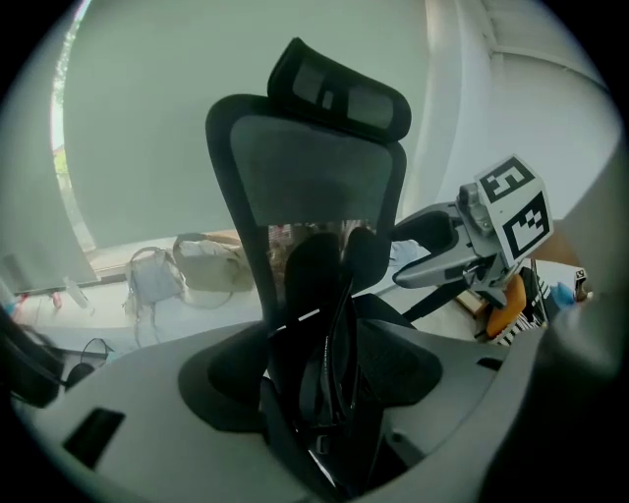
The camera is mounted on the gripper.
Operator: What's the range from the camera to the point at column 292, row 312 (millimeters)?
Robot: 351 mm
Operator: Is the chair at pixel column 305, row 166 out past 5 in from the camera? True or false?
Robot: True
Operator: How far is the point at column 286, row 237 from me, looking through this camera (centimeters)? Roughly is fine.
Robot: 30 cm
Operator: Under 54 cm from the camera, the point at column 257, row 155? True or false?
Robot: True
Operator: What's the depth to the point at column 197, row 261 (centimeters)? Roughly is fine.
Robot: 48 cm
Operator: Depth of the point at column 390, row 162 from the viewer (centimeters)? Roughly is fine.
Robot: 39 cm
